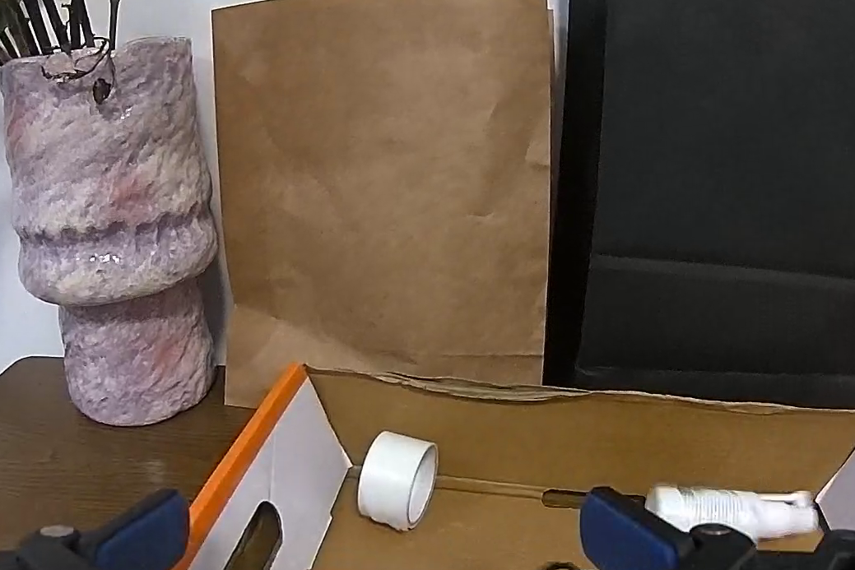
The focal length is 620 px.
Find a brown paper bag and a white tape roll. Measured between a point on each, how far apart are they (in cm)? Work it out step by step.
Brown paper bag: pixel (384, 178), depth ≈ 34.2 cm
White tape roll: pixel (396, 479), depth ≈ 28.2 cm
Difference across the image ≈ 15.7 cm
Depth difference = 34.2 - 28.2 = 6.0 cm
Total distance = √(difference across the image² + depth difference²) = √(15.7² + 6.0²) = 16.8 cm
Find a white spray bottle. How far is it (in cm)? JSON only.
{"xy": [727, 507], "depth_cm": 26.8}
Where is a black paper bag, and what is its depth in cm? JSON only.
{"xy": [759, 163], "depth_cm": 27.0}
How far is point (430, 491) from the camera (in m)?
0.32
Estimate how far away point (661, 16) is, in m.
0.25
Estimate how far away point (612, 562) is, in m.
0.11
